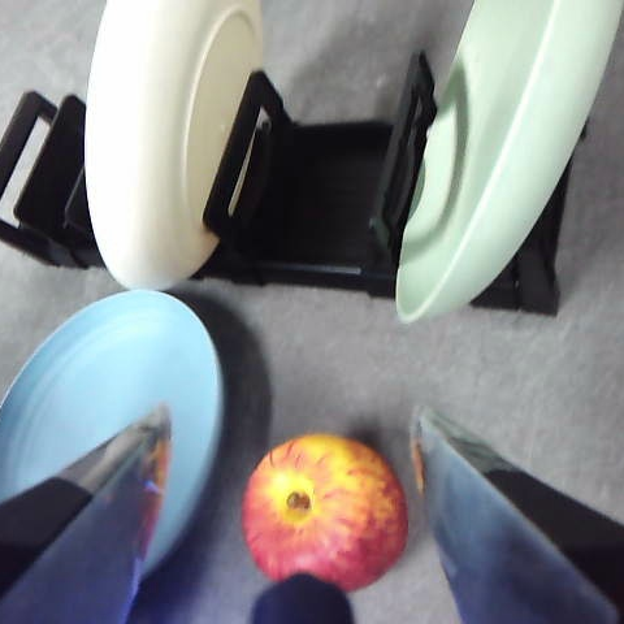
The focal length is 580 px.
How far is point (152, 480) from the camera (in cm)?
11.7
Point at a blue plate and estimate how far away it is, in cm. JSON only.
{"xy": [134, 351], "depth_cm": 41.2}
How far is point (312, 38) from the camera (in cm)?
44.9
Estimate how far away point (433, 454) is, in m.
0.117
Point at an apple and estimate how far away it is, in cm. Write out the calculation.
Location: (325, 507)
Edge pixels: (243, 498), (408, 523)
Size in pixels = √((408 − 243)² + (523 − 498)²) = 167 px
Physical size ≈ 7.5 cm
Depth = focal length × physical size ÷ size in pixels = 580 × 7.5 ÷ 167 = 26.0 cm
